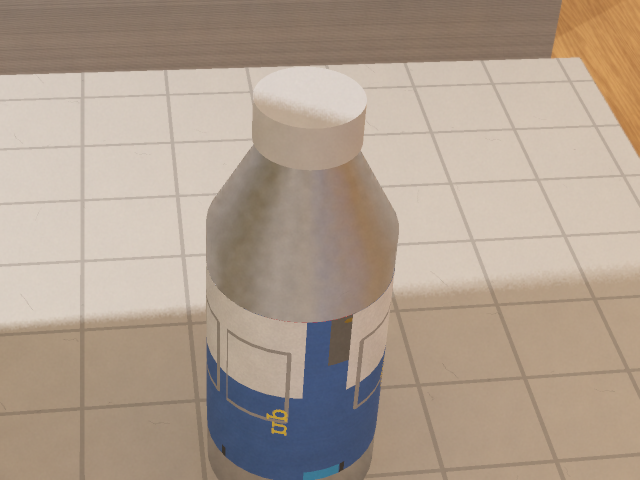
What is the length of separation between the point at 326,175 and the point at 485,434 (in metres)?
0.14

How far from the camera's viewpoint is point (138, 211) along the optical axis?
50.5 centimetres

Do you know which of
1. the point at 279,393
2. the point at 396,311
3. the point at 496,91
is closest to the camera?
the point at 279,393

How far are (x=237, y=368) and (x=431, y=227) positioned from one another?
17.0 centimetres

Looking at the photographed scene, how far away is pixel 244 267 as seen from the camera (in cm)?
33.4

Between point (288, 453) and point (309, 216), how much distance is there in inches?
3.32

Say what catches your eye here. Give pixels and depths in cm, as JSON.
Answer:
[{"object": "bottle", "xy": [298, 288], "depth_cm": 33.2}]

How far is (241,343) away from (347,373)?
32mm

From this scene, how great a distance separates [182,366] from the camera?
0.44m

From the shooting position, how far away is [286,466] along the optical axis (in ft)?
1.24

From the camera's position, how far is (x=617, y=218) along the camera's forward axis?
51.9 centimetres

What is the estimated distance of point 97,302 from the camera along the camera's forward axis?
46.2 cm

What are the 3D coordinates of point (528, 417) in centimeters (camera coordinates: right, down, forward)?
(7.2, 6.1, 42.8)

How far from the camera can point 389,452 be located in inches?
16.23

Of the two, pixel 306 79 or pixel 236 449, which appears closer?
pixel 306 79

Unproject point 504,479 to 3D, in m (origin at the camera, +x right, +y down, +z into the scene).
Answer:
(0.060, 0.078, 0.406)

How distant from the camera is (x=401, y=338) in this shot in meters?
0.46

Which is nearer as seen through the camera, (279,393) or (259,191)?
(259,191)
